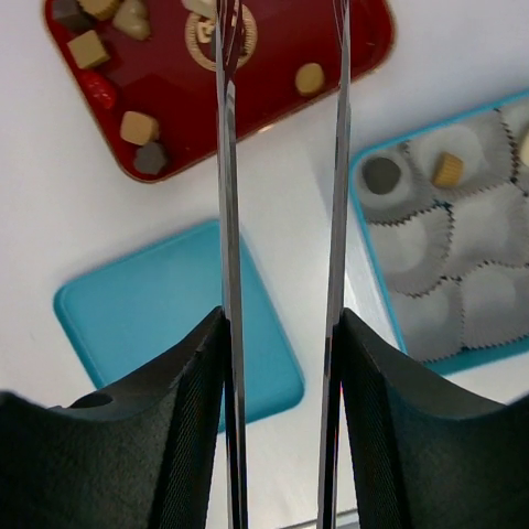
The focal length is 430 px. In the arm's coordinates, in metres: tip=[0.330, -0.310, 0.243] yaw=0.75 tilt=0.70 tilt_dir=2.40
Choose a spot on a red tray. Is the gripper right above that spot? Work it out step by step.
Red tray: pixel (164, 83)
Where the gripper would land: (300, 241)
Error right in the image ≈ -0.111 m
Error up in the image ≈ 0.128 m
Image right, in the arm's axes = (cos(yaw), sin(yaw)) = (cos(0.75), sin(0.75)) = (0.732, 0.682)
Image up, in the arm's axes = (-sin(yaw), cos(yaw)) = (-0.682, 0.732)
Move = error right * image right + error up * image up = -0.111 * (0.732, 0.682) + 0.128 * (-0.682, 0.732) = (-0.169, 0.018) m
Target = tip + move = (0.330, -0.310) + (-0.169, 0.018) = (0.161, -0.292) m
Distance to move = sqrt((-0.169)^2 + 0.018^2) = 0.170 m
Lined up (within 0.02 m)? 0.170 >= 0.02, so no
